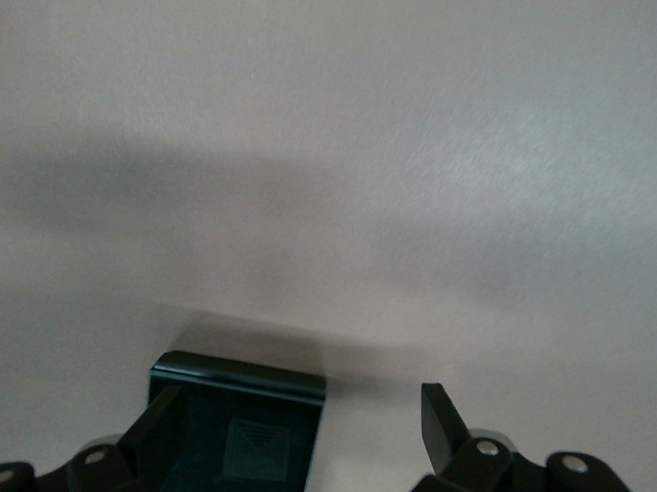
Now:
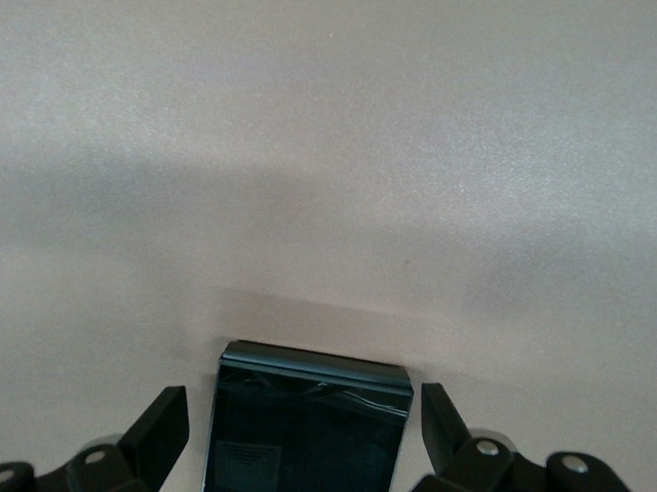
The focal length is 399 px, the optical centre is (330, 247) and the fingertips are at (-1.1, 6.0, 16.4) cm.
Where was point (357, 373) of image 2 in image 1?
[276, 382]
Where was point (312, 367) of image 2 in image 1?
[237, 377]
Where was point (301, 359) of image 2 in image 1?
[229, 369]
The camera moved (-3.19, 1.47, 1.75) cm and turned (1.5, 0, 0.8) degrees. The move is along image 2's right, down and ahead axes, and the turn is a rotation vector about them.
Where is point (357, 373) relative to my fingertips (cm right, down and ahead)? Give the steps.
In image 1: (276, 382)
Lens distortion: small
With the camera's turn undone = (276, 382) rotated by (-1.5, 0, -0.8) degrees = (277, 394)
Parallax in x = 277 - 357 = -80 px
Pixels from centre = 277 - 330 = -53 px
Depth = (focal length · move right - pixels from centre · move ahead) / parallax = (399 · (-3.19) - (-53) · 1.75) / (-80) = (-1272.81 - (-92.75)) / (-80) = -1180.06 / (-80) = 14.8 cm
Right of the camera = (x - centre x) · depth / focal length = (357 - 330) · 14.8 / 399 = 1.0 cm
Down from the camera = (y - centre y) · depth / focal length = (373 - 247) · 14.8 / 399 = 4.7 cm
From the fingertips = (right, down, depth) - fingertips = (1.0, 4.7, 14.8) - (-1.1, 6.0, 16.4) = (2.1, -1.3, -1.6) cm
Between the fingers? maybe
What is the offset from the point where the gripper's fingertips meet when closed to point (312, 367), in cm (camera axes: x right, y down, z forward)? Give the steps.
In image 1: (237, 377)
Lens distortion: small
With the camera's turn undone = (237, 377) rotated by (-1.5, 0, -0.8) degrees = (238, 390)
Parallax in x = 238 - 312 = -74 px
Pixels from centre = 238 - 330 = -92 px
Depth = (focal length · move right - pixels from centre · move ahead) / parallax = (399 · (-3.19) - (-92) · 1.75) / (-74) = (-1272.81 - (-161)) / (-74) = -1111.81 / (-74) = 15.0 cm
Right of the camera = (x - centre x) · depth / focal length = (312 - 330) · 15.0 / 399 = -0.7 cm
Down from the camera = (y - centre y) · depth / focal length = (367 - 247) · 15.0 / 399 = 4.5 cm
From the fingertips = (right, down, depth) - fingertips = (-0.7, 4.5, 15.0) - (-1.1, 6.0, 16.4) = (0.4, -1.5, -1.4) cm
Between the fingers? maybe
